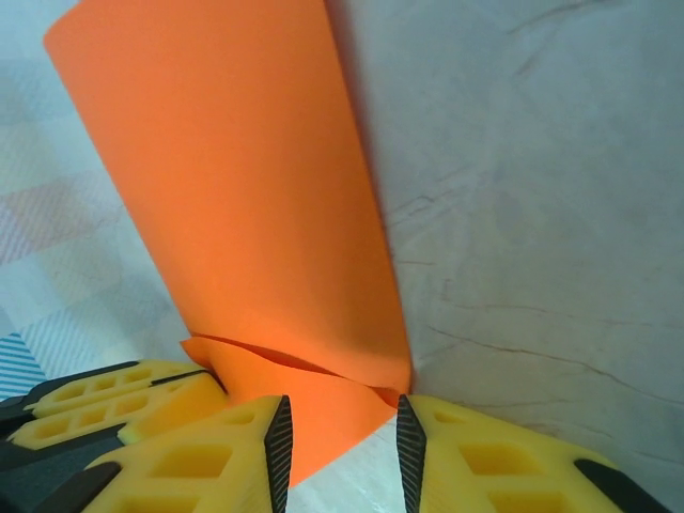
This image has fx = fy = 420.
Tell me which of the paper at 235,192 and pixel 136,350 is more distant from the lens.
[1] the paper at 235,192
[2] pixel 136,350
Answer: 2
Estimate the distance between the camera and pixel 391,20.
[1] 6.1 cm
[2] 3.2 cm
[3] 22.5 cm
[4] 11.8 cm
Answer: 1
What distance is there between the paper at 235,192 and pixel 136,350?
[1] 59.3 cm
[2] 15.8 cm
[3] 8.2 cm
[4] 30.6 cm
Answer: 2
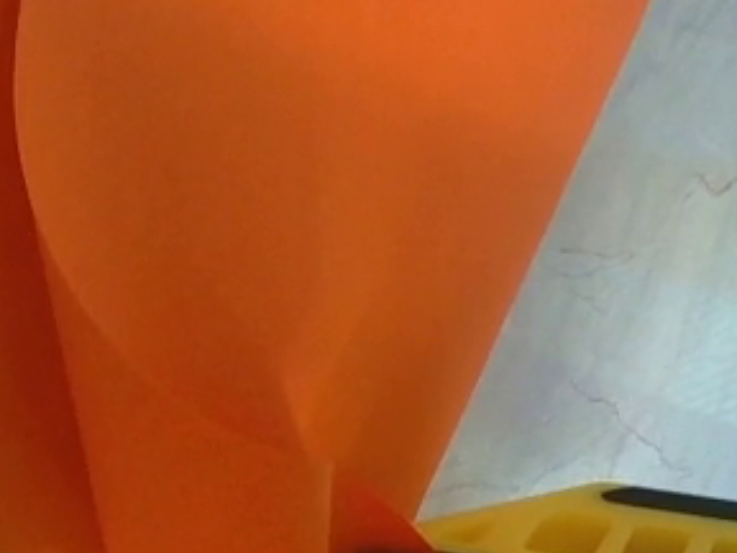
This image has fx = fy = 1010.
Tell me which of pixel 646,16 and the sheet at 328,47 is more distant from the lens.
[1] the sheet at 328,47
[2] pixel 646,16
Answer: 2
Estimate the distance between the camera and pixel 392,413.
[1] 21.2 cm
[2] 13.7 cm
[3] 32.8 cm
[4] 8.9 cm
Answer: 2
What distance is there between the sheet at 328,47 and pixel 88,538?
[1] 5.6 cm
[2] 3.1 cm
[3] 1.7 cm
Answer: 1
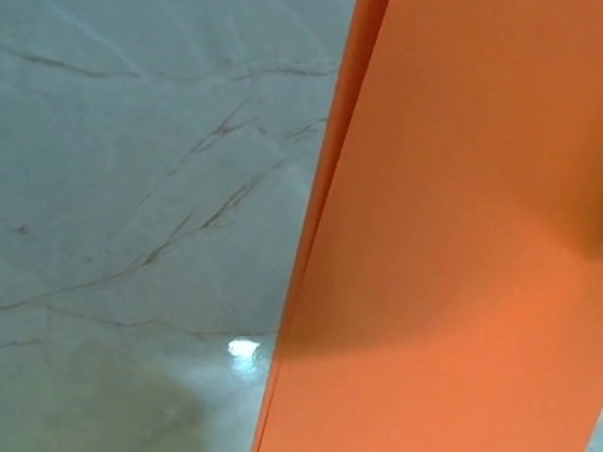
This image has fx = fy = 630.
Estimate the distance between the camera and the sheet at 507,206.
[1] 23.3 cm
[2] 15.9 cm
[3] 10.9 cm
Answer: 3
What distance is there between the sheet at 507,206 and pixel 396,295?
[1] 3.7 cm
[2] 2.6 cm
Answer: 2
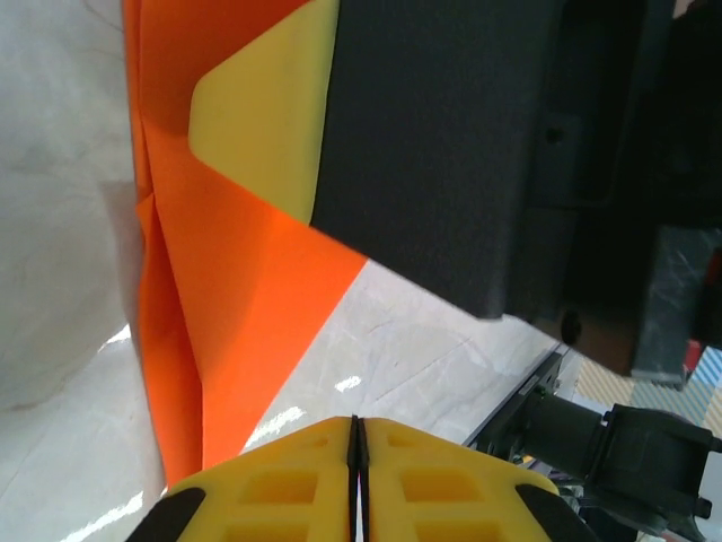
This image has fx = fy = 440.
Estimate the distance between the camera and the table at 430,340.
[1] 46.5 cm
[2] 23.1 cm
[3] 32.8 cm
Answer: 2
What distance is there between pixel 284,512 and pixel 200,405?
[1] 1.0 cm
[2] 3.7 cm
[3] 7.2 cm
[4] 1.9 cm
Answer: 3
